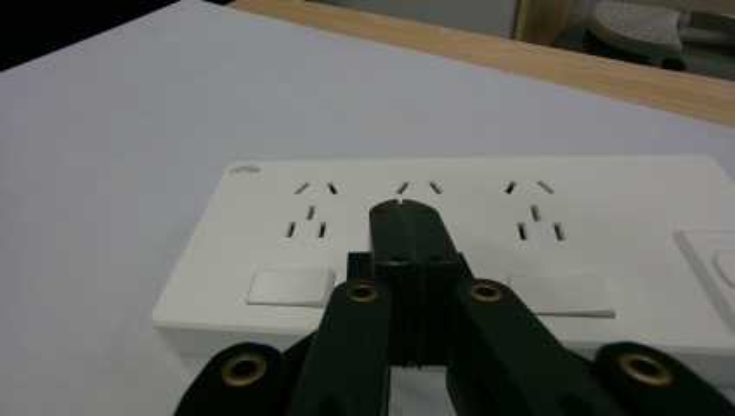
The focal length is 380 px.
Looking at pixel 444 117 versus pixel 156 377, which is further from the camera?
pixel 444 117

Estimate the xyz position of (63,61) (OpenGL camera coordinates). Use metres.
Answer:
(-0.295, 0.142, -0.364)

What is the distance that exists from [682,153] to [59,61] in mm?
506

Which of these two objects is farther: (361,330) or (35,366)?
(35,366)

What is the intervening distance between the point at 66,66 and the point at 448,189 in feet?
1.30

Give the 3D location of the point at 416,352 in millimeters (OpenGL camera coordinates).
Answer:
(11, -32, -82)

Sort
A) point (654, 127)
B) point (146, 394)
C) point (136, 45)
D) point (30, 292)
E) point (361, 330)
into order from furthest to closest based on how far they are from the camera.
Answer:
point (136, 45) > point (654, 127) > point (30, 292) > point (146, 394) > point (361, 330)

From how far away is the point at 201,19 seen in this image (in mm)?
405

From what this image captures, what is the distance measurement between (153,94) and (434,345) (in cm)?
30.8

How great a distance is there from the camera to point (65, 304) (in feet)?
0.55

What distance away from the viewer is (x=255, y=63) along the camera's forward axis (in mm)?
316

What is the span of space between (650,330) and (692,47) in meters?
1.87

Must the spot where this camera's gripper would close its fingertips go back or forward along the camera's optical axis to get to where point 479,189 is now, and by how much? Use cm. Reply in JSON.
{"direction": "forward", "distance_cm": 4.2}

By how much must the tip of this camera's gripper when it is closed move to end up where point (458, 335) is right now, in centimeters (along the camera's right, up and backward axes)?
(0.9, -1.8, 4.0)

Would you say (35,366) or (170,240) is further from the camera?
(170,240)

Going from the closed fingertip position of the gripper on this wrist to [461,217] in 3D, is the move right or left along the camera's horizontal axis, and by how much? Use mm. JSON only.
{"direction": "right", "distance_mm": 28}

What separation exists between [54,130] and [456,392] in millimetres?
330

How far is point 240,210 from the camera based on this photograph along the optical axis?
0.526 ft

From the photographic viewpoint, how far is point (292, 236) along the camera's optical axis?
14.7cm

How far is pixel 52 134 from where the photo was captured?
27.1 cm

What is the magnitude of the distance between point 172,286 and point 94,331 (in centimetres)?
5.0

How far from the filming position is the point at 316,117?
0.25 m

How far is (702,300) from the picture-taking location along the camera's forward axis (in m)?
0.11

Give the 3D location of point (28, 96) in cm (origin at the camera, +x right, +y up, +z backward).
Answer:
(-28.8, 9.5, -31.9)

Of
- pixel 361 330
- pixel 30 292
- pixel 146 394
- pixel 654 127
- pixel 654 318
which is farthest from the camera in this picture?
pixel 654 127

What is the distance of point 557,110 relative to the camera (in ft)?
0.74

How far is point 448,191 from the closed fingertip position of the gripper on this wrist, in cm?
5.1
